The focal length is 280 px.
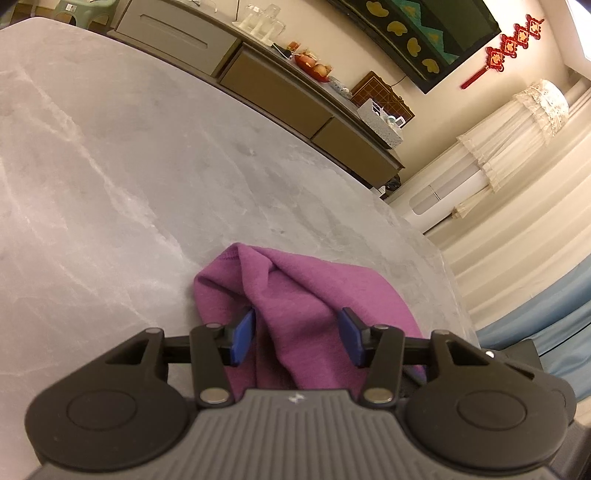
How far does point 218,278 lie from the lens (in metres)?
0.180

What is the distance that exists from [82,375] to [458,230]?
219.2 centimetres

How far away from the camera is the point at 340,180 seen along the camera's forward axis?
19.44 inches

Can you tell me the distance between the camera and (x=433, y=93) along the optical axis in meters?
1.464

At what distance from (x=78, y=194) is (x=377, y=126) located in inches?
56.55

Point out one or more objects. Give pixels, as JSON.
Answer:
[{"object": "soft purple cloth", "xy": [310, 313]}]

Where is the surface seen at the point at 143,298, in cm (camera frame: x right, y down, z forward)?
(-10.1, 3.1, 16.2)

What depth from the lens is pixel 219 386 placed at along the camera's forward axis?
65mm

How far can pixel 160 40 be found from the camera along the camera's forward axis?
2.812ft

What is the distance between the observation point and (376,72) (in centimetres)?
137.3

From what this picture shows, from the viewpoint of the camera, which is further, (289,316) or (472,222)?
(472,222)

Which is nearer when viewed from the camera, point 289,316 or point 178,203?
point 289,316

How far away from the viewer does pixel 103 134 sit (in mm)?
197

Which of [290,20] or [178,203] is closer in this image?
[178,203]

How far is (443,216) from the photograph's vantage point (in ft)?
6.027

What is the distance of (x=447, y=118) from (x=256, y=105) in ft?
4.497

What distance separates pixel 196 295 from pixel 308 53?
1.505 metres

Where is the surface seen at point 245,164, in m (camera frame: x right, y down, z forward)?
(-0.061, -0.106, 0.323)
